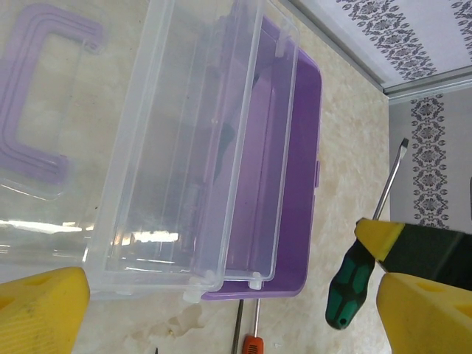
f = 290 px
Input: If you edit the photo so the purple handle at <40, 20> and the orange-handled screwdriver at <253, 343> trade places, would the orange-handled screwdriver at <253, 343> then be on the right or left of the purple handle at <40, 20>?
Output: left
Input: Would the lens need a shorter focus distance for the purple handle at <40, 20> than for the orange-handled screwdriver at <253, 343>?
Output: yes
Input: Pulling the purple handle at <40, 20> to centre it in the picture: is the trailing edge its right or left side?
Output: left
Input: Zoomed in at the bottom of this image and scrolling up, which of the orange-handled screwdriver at <253, 343> or the purple handle at <40, 20> comes into view first?
Output: the orange-handled screwdriver
Input: Suppose a cable pulls the purple handle at <40, 20> and the orange-handled screwdriver at <253, 343> toward the lens at the same speed. Does the orange-handled screwdriver at <253, 343> arrive first?
Output: no
